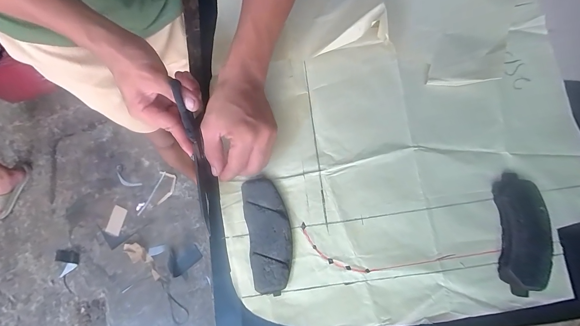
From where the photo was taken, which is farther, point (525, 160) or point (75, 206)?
point (75, 206)

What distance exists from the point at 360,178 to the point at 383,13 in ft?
0.691

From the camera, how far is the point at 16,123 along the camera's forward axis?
142.7cm

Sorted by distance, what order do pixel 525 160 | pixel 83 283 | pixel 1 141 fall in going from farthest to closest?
pixel 1 141 → pixel 83 283 → pixel 525 160

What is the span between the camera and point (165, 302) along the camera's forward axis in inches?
44.94

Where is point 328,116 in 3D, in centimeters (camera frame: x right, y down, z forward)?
(5.6, -6.7, 35.5)

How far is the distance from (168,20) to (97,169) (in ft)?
4.022

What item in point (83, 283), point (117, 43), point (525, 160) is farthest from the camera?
point (83, 283)

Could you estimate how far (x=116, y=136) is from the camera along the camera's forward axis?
132.5cm

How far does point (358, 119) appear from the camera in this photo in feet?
1.151

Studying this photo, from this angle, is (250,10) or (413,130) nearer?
(250,10)

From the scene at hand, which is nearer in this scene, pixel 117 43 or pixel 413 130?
pixel 117 43

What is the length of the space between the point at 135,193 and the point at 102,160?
0.289 metres

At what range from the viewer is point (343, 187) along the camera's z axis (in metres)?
0.335

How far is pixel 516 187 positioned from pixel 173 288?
1.301 meters

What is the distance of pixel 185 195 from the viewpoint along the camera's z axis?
1.250m

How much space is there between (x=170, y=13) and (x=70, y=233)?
1.357 m

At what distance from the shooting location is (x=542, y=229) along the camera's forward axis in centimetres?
30.4

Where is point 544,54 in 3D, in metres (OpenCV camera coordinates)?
(0.373, -0.158, 0.361)

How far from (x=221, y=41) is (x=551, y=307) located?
570mm

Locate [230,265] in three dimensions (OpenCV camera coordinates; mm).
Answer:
(-77, 132, 320)

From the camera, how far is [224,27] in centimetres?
39.9

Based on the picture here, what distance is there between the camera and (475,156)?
33.1cm
